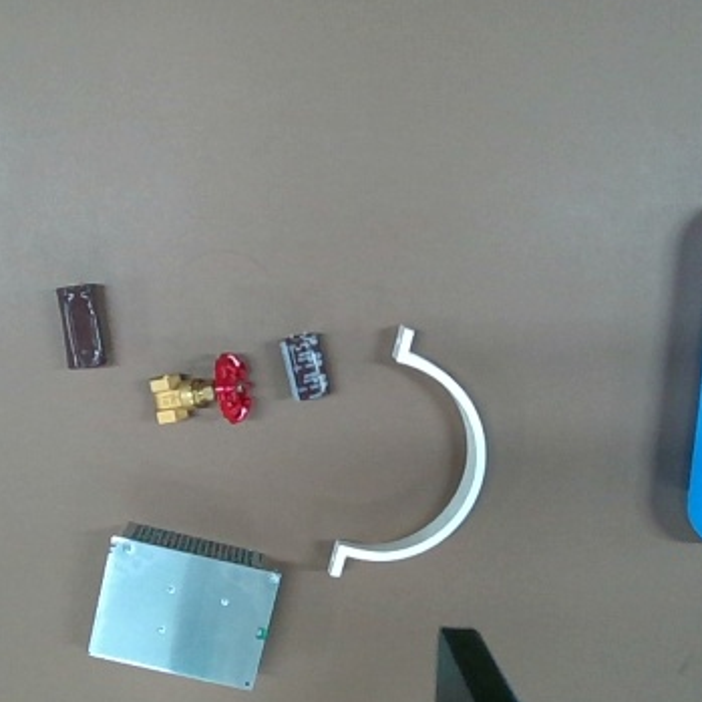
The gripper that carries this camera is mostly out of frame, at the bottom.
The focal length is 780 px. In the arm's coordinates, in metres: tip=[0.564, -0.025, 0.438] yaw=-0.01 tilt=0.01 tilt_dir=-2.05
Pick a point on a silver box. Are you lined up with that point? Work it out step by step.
Silver box: at (184, 604)
Where the gripper would land: (244, 410)
Gap right in the picture ~ -0.048 m
Gap up in the picture ~ -0.147 m
Picture right, in the arm's axes = (cos(yaw), sin(yaw)) = (cos(-0.01), sin(-0.01)) = (1.000, -0.010)
Picture up, in the arm's axes = (-sin(yaw), cos(yaw)) = (0.010, 1.000)
Move = gap right * picture right + gap up * picture up = -0.048 * (1.000, -0.010) + (-0.147) * (0.010, 1.000) = (-0.049, -0.147) m
New position = tip + move = (0.564, -0.025) + (-0.049, -0.147) = (0.515, -0.172) m
Distance to move = sqrt((-0.049)**2 + (-0.147)**2) = 0.155 m
Lined up (within 0.02 m)? 0.155 >= 0.02, so no
